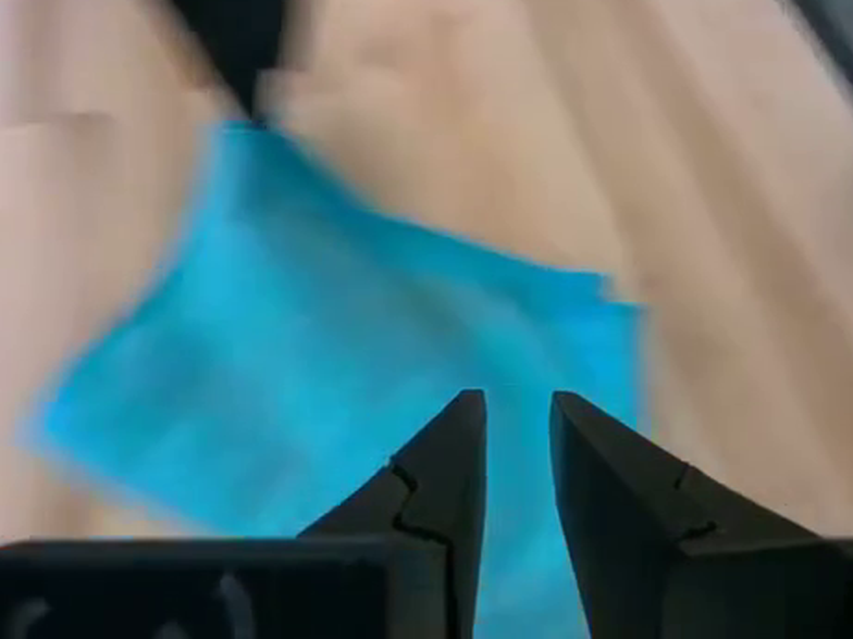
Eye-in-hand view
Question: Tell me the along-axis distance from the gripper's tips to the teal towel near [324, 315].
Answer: Along the gripper's pointing direction, the teal towel lies ahead of the fingertips by 0.115 m.

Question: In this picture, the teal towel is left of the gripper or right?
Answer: The teal towel lies to the gripper's left.

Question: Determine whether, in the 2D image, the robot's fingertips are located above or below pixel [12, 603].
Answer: In the 2D image, the robot's fingertips are above pixel [12, 603].

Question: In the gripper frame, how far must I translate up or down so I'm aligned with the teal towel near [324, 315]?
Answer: The up/down move of the end effector in its own frame that lines it up with the teal towel near [324, 315] is 0.023 m down.

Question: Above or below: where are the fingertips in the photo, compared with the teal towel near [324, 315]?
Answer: The fingertips appear below the teal towel near [324, 315] in the photo.

